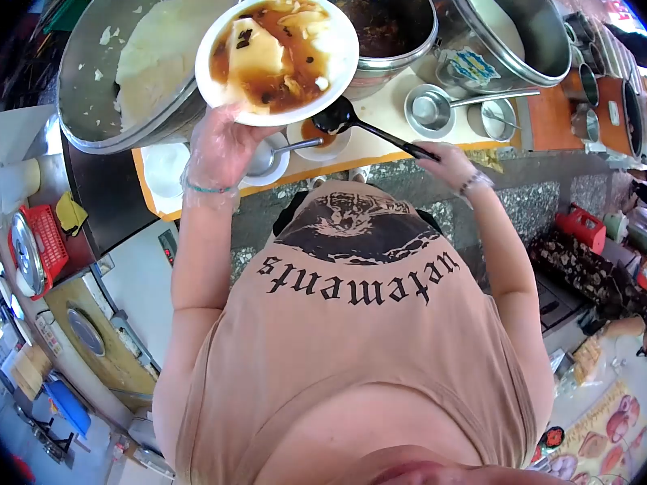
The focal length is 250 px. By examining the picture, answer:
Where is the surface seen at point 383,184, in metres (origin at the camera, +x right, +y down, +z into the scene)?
(0.332, -0.329, 1.340)

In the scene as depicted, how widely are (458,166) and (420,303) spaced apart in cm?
28.0

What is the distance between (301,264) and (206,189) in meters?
0.137

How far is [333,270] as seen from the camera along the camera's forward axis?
224mm

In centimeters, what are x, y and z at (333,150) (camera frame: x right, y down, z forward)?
(2.9, -26.1, 67.1)

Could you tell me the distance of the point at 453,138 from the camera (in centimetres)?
71.5

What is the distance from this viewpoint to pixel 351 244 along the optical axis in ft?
0.810

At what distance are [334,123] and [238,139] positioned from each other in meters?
0.300

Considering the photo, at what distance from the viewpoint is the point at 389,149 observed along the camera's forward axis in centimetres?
69.6

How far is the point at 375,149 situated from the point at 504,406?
2.275ft

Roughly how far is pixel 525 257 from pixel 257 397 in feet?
1.360

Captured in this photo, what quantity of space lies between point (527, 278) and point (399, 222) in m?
0.253

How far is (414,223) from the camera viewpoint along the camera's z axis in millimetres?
275

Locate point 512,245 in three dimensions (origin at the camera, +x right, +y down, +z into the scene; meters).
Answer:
(0.305, 0.003, 0.316)

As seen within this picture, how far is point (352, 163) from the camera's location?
716 millimetres

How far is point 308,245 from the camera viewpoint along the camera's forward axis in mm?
248

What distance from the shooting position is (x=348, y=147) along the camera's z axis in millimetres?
663

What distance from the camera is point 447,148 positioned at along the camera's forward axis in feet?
1.227
